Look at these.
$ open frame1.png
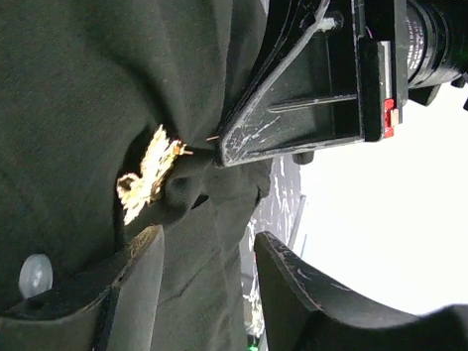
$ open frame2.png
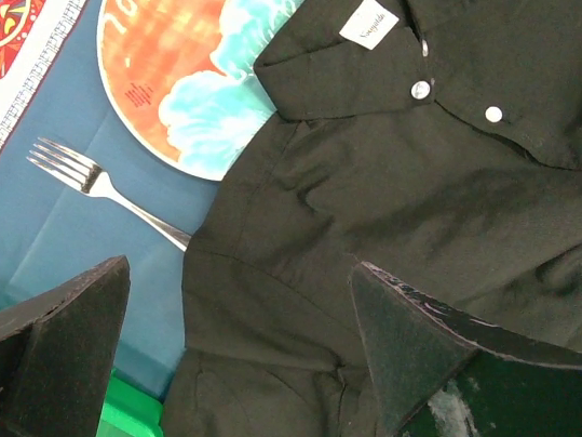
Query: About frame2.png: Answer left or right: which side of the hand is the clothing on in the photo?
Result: Right.
